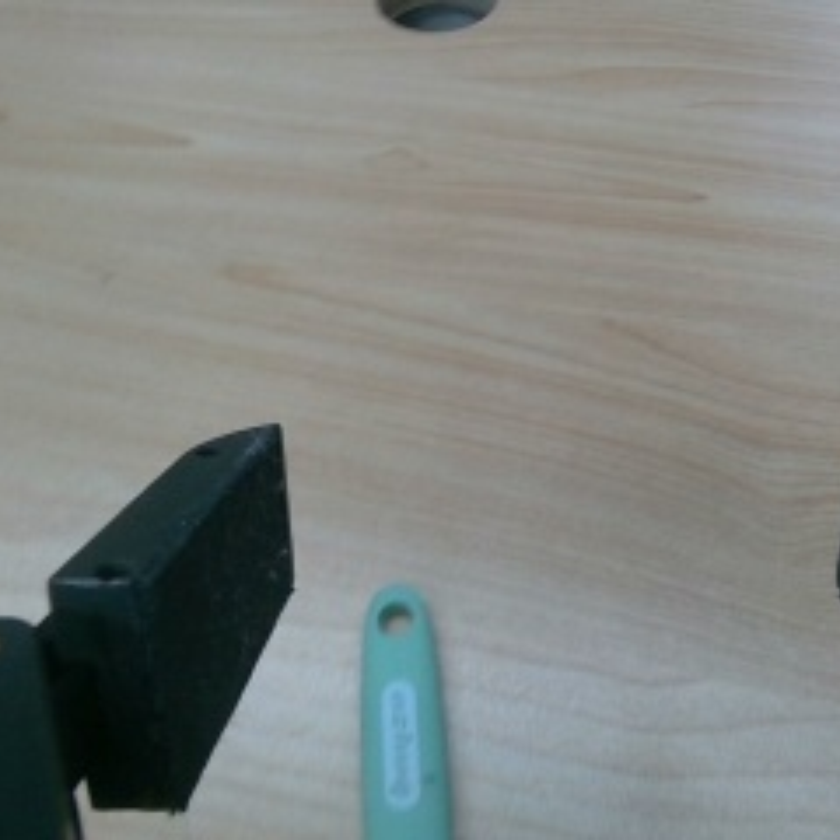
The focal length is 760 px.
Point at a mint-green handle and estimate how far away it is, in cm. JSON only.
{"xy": [404, 736], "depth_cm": 15.3}
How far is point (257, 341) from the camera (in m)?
0.217
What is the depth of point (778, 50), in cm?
28.7
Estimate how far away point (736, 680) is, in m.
0.167
